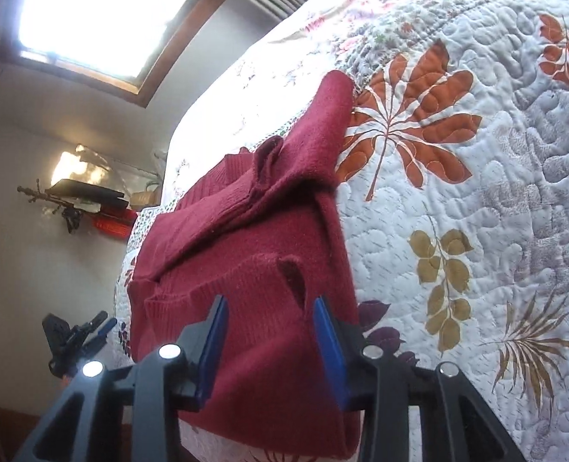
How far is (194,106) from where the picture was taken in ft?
4.299

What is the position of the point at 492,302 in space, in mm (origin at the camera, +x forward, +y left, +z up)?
(157, -169, -55)

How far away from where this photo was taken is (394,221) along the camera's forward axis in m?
0.183

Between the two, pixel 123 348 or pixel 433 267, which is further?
pixel 123 348

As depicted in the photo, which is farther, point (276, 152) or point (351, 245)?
point (276, 152)

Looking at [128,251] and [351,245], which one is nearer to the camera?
[351,245]

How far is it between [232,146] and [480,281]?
2.802 ft

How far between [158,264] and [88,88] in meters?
2.379

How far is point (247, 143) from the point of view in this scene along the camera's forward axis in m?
0.782

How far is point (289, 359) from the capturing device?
174 mm

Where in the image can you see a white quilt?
[505, 164]

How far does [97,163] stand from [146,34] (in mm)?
1628

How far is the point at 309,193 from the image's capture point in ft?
0.646

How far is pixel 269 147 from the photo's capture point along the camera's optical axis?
0.798 ft

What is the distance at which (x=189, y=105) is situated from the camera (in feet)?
6.672

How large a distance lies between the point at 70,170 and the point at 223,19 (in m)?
2.220

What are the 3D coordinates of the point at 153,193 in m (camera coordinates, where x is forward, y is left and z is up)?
(2.682, 1.472, 0.436)

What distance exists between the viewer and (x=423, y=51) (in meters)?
0.187
